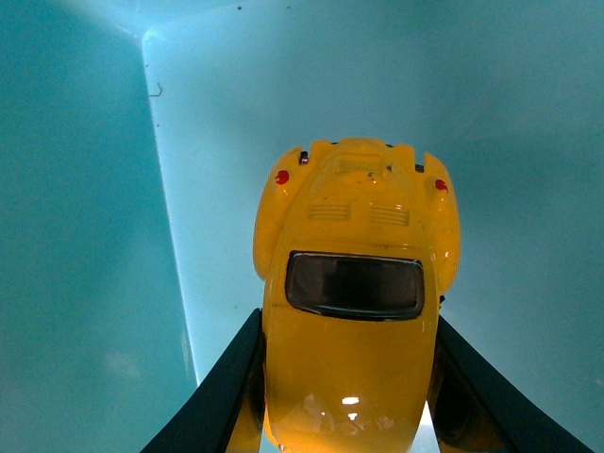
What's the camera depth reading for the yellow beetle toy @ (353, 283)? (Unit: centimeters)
7.4 cm
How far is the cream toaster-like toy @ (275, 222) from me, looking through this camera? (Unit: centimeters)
I don't see any cream toaster-like toy in this image.
